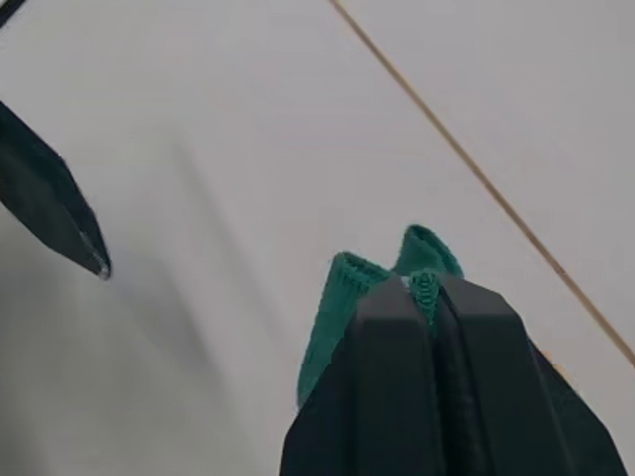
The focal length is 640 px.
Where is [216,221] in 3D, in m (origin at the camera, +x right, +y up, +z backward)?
(-0.042, 0.007, -0.276)

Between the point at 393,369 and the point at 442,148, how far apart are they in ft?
0.835

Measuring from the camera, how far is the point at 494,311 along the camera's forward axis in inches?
2.94

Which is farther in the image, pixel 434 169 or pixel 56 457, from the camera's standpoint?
pixel 434 169

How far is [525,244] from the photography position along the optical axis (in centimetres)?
26.9

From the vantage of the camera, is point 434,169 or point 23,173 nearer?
point 23,173

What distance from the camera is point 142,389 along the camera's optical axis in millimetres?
228

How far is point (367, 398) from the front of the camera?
65 mm

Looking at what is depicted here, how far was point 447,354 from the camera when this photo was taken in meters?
0.070

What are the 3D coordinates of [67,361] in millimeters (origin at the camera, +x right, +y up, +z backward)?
(-89, -44, -236)

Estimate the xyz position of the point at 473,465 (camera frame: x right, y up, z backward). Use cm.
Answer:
(1.5, -2.2, -6.1)

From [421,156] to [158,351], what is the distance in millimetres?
151

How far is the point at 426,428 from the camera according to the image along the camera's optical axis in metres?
0.062

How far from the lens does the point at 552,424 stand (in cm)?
6.2

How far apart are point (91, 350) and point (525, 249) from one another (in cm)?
17.7

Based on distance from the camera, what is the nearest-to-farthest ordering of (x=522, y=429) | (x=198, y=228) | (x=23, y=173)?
(x=522, y=429) < (x=23, y=173) < (x=198, y=228)

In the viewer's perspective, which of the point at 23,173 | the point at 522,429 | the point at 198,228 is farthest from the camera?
the point at 198,228

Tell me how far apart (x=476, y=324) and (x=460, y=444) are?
14 mm

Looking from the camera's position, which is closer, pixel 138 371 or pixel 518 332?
pixel 518 332

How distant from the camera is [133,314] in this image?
9.74 inches

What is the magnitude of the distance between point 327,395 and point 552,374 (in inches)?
0.99

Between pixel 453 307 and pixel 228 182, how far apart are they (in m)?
0.225

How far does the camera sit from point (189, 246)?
268 mm
